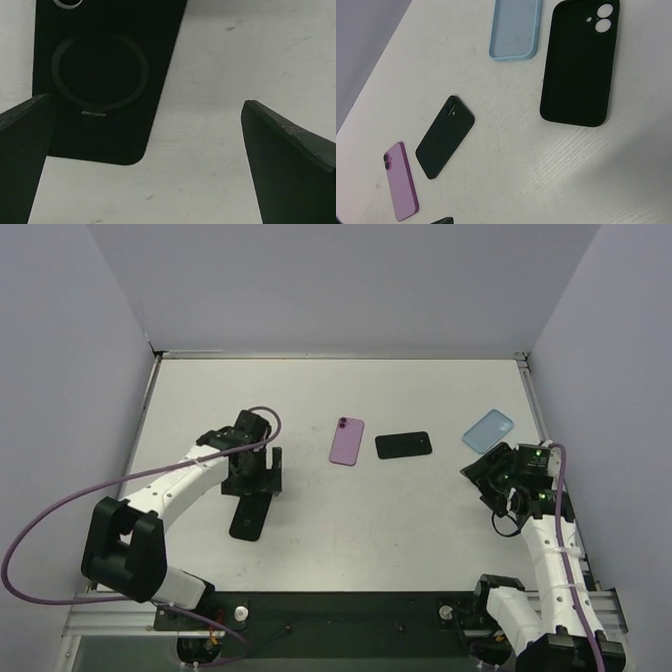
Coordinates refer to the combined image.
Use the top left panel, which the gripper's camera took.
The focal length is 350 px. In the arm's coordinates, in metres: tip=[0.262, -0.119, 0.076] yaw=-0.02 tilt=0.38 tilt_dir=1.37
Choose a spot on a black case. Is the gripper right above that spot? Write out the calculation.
Black case: pixel (109, 61)
Spot straight below the gripper: (144, 47)
Gap right in the image ≈ -0.020 m
Gap up in the image ≈ -0.008 m
Image right, in the arm's axes = (cos(yaw), sin(yaw)) = (cos(-0.02), sin(-0.02)) = (1.000, -0.020)
Image up, in the arm's axes = (-sin(yaw), cos(yaw)) = (0.020, 1.000)
Move = gap right × image right + gap up × image up = -0.020 × (1.000, -0.020) + (-0.008) × (0.020, 1.000) = (-0.020, -0.008) m
Goal = tip + move = (0.262, -0.119) + (-0.020, -0.008) = (0.242, -0.127) m
Length of the move = √((-0.020)² + (-0.008)²) = 0.022 m
Lined up (within 0.02 m)? 0.022 ≥ 0.02, so no
